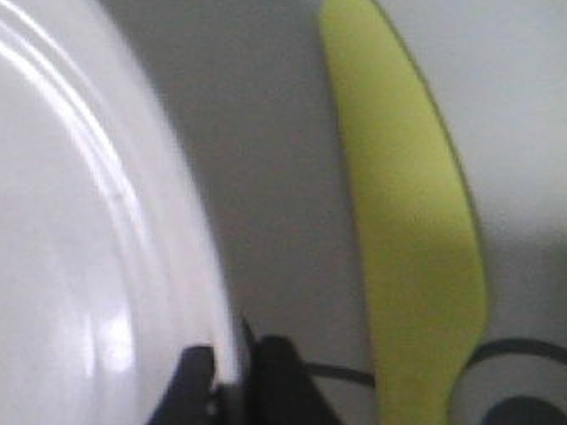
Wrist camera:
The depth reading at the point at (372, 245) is 16.5 centimetres.
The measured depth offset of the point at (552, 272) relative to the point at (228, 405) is 5.3 centimetres.
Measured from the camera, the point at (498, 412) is 15.4 centimetres away.
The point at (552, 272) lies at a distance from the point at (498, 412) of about 2.7 centimetres.
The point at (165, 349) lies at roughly 13.6 centimetres from the camera.
